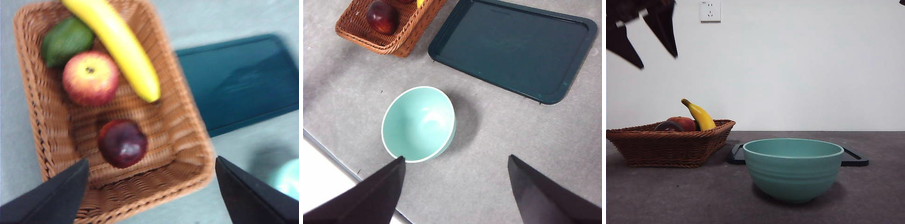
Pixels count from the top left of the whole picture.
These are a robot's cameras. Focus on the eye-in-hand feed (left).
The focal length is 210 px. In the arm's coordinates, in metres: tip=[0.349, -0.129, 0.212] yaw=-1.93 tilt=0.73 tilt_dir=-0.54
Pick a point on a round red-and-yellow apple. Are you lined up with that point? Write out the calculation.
Round red-and-yellow apple: at (90, 77)
Where the gripper would land, going straight down: (133, 179)
Offset right in the image ≈ -0.059 m
Offset up in the image ≈ 0.111 m
Image right, in the arm's axes = (cos(yaw), sin(yaw)) = (cos(-1.93), sin(-1.93)) = (-0.352, -0.936)
Image up, in the arm's axes = (-sin(yaw), cos(yaw)) = (0.936, -0.352)
Move = offset right · image right + offset up · image up = -0.059 · (-0.352, -0.936) + 0.111 · (0.936, -0.352) = (0.125, 0.016) m
Goal = tip + move = (0.349, -0.129) + (0.125, 0.016) = (0.474, -0.113) m
Length of the move = √(0.125² + 0.016²) = 0.126 m
Lined up (within 0.02 m)? 0.126 ≥ 0.02, so no
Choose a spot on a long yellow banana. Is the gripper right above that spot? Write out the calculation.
Long yellow banana: at (114, 44)
Where the gripper would land, going straight down: (133, 179)
Offset right in the image ≈ -0.034 m
Offset up in the image ≈ 0.171 m
Image right, in the arm's axes = (cos(yaw), sin(yaw)) = (cos(-1.93), sin(-1.93)) = (-0.352, -0.936)
Image up, in the arm's axes = (-sin(yaw), cos(yaw)) = (0.936, -0.352)
Move = offset right · image right + offset up · image up = -0.034 · (-0.352, -0.936) + 0.171 · (0.936, -0.352) = (0.172, -0.028) m
Goal = tip + move = (0.349, -0.129) + (0.172, -0.028) = (0.521, -0.157) m
Length of the move = √(0.172² + (-0.028)²) = 0.174 m
Lined up (within 0.02 m)? 0.174 ≥ 0.02, so no
